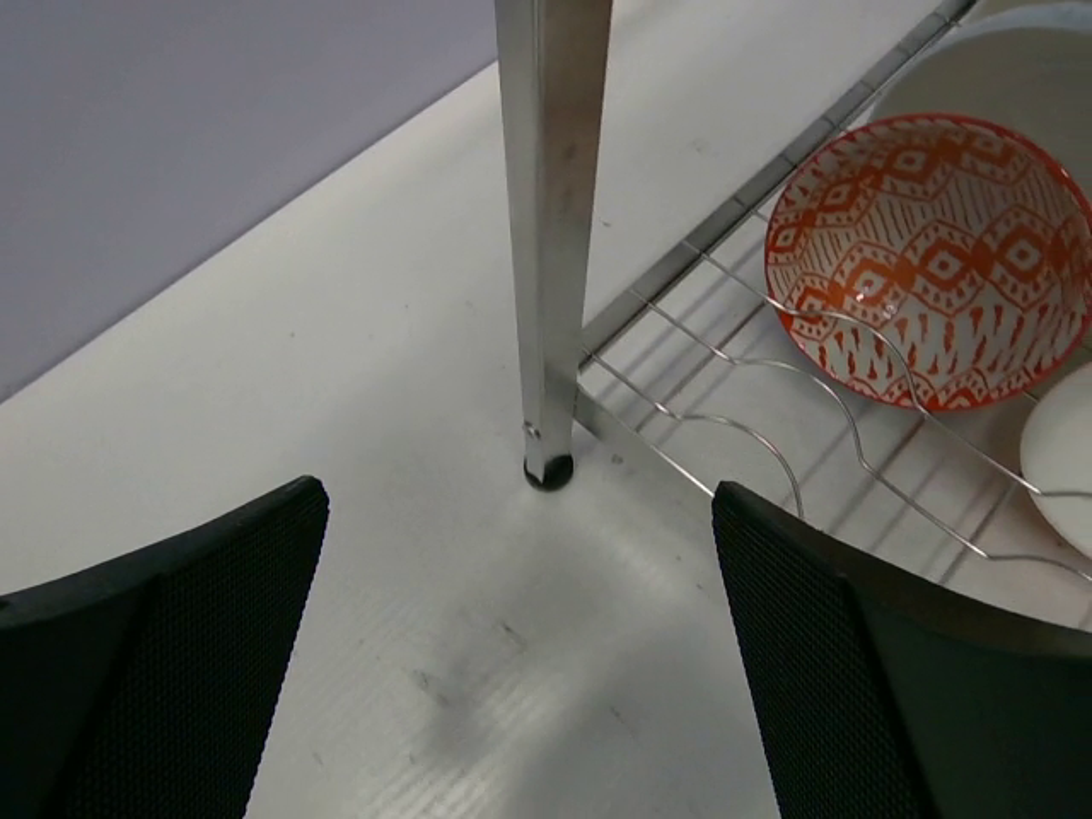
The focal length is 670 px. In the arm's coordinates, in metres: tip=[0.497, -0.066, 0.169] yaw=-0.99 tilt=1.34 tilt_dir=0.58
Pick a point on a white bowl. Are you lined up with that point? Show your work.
White bowl: at (1014, 69)
Going straight down, the gripper lands at: (543, 615)
Offset right in the picture ≈ 0.196 m
Offset up in the picture ≈ 0.198 m
Picture right, in the arm's axes = (cos(yaw), sin(yaw)) = (cos(-0.99), sin(-0.99)) = (0.549, -0.836)
Picture up, in the arm's axes = (-sin(yaw), cos(yaw)) = (0.836, 0.549)
Move = offset right · picture right + offset up · picture up = 0.196 · (0.549, -0.836) + 0.198 · (0.836, 0.549) = (0.273, -0.055) m
New position = tip + move = (0.497, -0.066) + (0.273, -0.055) = (0.770, -0.121) m
Distance to move = √(0.273² + (-0.055)²) = 0.278 m
Lined up (within 0.02 m)? 0.278 ≥ 0.02, so no
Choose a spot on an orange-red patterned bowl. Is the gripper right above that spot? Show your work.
Orange-red patterned bowl: at (930, 229)
Going straight down, the gripper lands at: (543, 615)
Offset right in the picture ≈ 0.164 m
Offset up in the picture ≈ 0.142 m
Picture right, in the arm's axes = (cos(yaw), sin(yaw)) = (cos(-0.99), sin(-0.99)) = (0.549, -0.836)
Picture up, in the arm's axes = (-sin(yaw), cos(yaw)) = (0.836, 0.549)
Move = offset right · picture right + offset up · picture up = 0.164 · (0.549, -0.836) + 0.142 · (0.836, 0.549) = (0.209, -0.059) m
New position = tip + move = (0.497, -0.066) + (0.209, -0.059) = (0.706, -0.125) m
Distance to move = √(0.209² + (-0.059)²) = 0.217 m
Lined up (within 0.02 m)? 0.217 ≥ 0.02, so no
